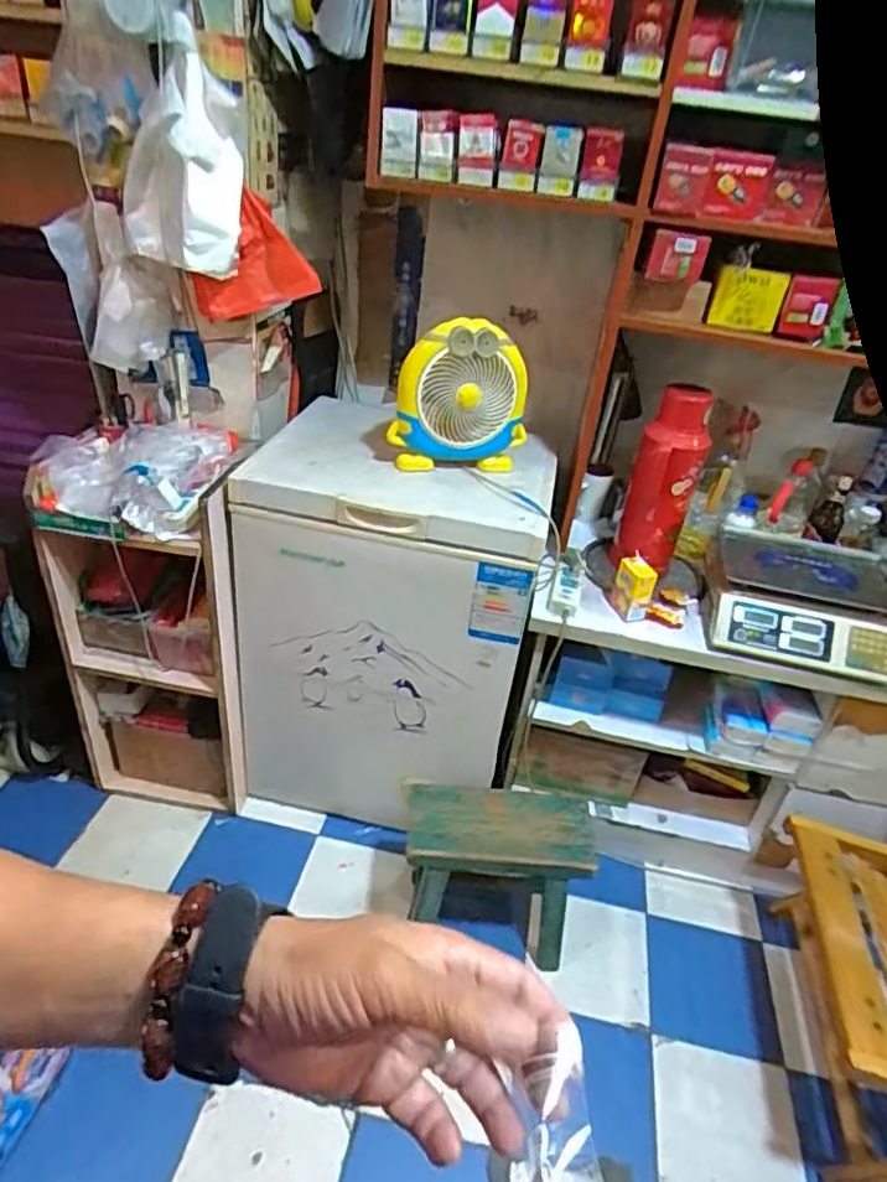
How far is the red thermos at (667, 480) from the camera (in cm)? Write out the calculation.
Edges: (676, 384), (614, 568)
True size across the view ≈ 38.6 cm
Size in the image = √((676 - 614)² + (568 - 384)²) = 194 px
Focal length ≈ 700 px
Depth = focal length × true size / size in the image = 700 × 38.6 / 194 = 139.3 cm
